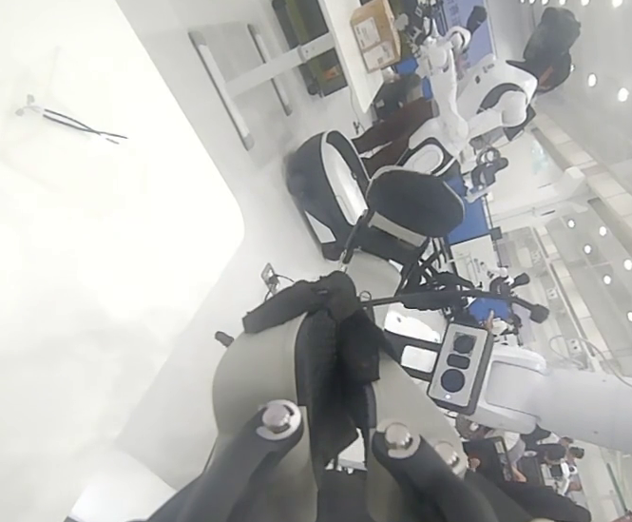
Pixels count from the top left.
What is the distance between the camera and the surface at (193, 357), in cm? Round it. The surface at (193, 357) sits about 140 cm away.
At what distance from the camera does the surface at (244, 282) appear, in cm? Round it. Its depth is about 181 cm.
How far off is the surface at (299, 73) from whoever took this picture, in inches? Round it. It's roughly 124 in from the lens.
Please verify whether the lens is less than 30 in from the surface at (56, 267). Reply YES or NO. YES
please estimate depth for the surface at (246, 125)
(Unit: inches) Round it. The camera is 88 in from the surface at (246, 125).
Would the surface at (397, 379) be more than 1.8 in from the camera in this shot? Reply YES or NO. YES
